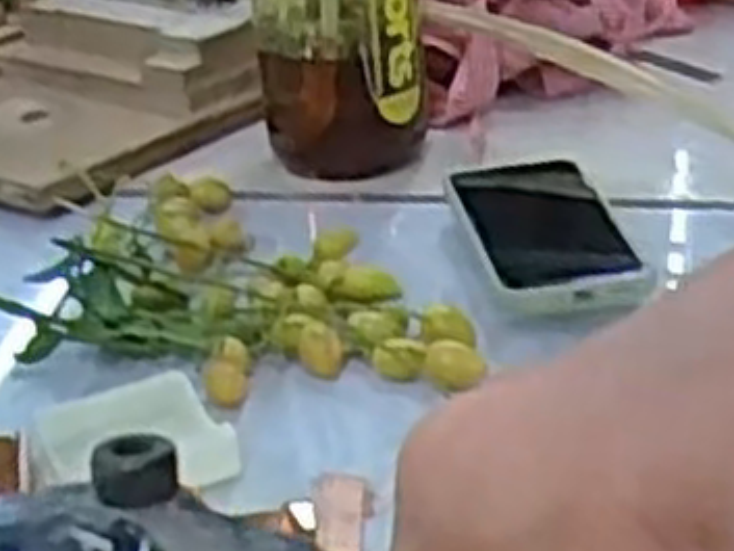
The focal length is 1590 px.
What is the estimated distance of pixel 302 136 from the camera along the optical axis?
39.14 inches

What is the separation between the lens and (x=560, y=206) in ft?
2.965

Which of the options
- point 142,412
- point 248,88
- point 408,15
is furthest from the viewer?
point 248,88

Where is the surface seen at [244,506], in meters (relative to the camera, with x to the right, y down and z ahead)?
(-0.049, 0.093, 0.656)

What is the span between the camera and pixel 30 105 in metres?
1.073

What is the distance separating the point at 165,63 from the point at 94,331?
0.320 metres

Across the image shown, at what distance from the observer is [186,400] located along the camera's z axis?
0.724 m

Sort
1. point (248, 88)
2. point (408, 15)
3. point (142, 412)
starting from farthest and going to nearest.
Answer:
point (248, 88), point (408, 15), point (142, 412)

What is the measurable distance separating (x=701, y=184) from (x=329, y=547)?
379mm

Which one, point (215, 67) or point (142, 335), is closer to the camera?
point (142, 335)

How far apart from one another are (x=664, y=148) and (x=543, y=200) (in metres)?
0.136

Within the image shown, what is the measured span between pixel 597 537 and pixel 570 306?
61.3 centimetres

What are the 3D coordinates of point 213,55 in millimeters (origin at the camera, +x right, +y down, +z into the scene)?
(-102, -146, 1049)

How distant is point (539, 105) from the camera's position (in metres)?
1.045

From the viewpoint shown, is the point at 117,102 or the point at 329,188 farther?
the point at 117,102

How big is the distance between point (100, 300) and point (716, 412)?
662mm

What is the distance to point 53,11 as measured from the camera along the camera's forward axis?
114.0cm

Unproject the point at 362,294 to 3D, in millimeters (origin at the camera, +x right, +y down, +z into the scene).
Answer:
(-2, 9, 793)

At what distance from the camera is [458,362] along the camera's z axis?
730 mm

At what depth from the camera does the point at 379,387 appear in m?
0.741

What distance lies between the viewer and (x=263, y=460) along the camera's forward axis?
0.686m

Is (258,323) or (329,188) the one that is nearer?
(258,323)
